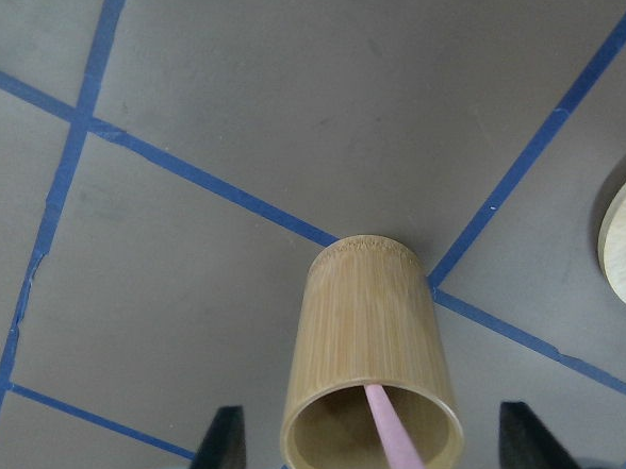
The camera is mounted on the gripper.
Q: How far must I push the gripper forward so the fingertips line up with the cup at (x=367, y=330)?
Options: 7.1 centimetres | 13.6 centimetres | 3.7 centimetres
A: 7.1 centimetres
